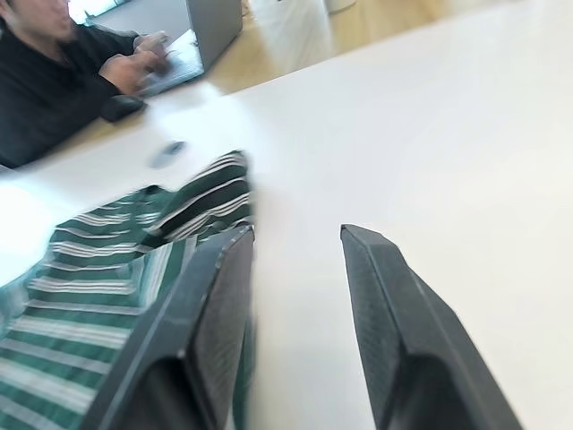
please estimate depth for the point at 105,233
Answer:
Somewhere near 24.6 centimetres.
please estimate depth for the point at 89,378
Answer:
Somewhere near 14.9 centimetres.
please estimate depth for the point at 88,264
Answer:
Somewhere near 22.5 centimetres.
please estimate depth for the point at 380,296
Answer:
Somewhere near 6.1 centimetres.
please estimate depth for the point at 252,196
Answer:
Somewhere near 19.9 centimetres.
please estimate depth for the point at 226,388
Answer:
Somewhere near 6.7 centimetres.
